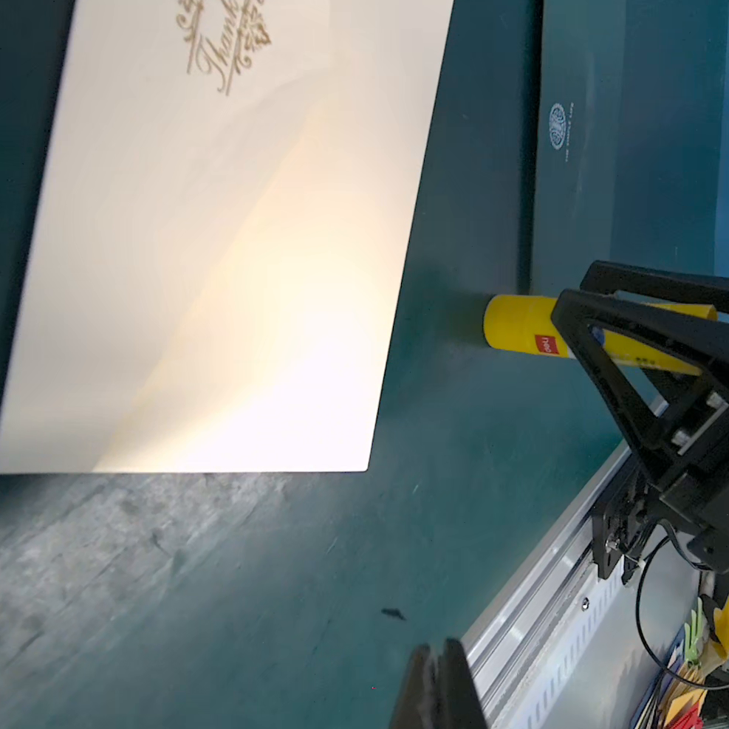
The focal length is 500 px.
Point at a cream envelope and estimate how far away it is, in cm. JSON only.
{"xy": [261, 18], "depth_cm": 13.2}
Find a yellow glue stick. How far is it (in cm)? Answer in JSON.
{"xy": [517, 316], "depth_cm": 22.7}
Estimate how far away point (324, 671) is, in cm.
18.7
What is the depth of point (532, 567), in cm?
30.7
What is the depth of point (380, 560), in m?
0.201
